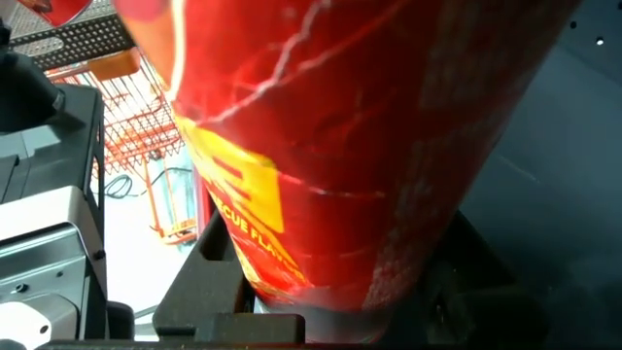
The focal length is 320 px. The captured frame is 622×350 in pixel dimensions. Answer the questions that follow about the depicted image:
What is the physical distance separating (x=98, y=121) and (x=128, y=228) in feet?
3.182

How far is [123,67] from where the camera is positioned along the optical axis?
61.8cm

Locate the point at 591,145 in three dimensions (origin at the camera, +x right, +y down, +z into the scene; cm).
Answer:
(18.1, -1.9, 20.1)

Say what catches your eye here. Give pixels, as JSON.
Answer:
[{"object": "red can", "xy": [369, 146]}]

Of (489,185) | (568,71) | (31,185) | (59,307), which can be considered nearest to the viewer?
(489,185)

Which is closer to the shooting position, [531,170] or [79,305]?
[531,170]

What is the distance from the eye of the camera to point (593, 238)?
171 mm

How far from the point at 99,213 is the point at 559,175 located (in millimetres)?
453

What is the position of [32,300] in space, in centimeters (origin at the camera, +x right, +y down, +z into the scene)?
(-26.0, 11.9, 29.5)

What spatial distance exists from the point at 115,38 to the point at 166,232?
78.7 centimetres

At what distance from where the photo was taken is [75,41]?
1.831ft

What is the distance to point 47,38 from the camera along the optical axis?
0.539 m

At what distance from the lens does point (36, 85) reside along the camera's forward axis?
39.4cm

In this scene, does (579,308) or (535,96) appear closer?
(579,308)

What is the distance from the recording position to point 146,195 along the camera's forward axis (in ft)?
4.408

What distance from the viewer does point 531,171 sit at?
0.199m

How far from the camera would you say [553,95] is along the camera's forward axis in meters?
0.229

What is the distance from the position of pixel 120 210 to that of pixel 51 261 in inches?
45.04
